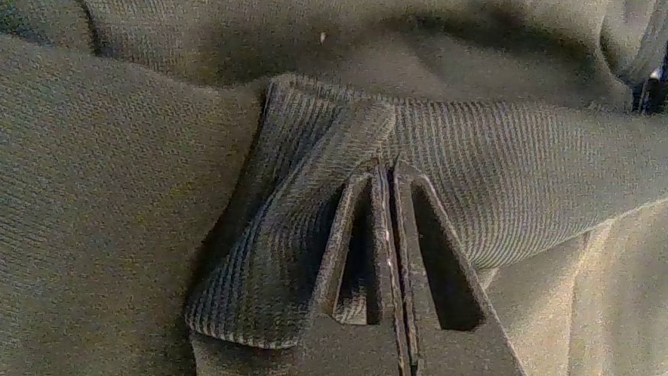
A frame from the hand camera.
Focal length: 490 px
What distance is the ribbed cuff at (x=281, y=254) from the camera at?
10.5cm
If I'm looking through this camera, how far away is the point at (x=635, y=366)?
24.6cm
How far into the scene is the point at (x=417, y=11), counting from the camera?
15.0cm
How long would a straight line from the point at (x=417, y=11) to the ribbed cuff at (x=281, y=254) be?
8.9cm
